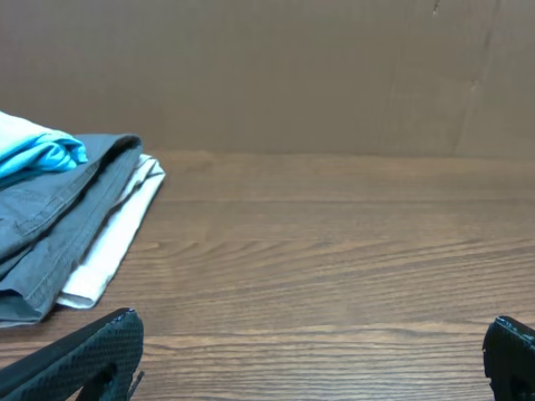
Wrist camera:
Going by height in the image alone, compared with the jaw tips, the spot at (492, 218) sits higher.
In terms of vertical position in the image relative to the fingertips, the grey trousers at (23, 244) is further up.
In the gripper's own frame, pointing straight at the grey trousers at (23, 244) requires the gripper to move down.
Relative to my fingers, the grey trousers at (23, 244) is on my left.
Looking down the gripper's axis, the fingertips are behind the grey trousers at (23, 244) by 6.4 in.
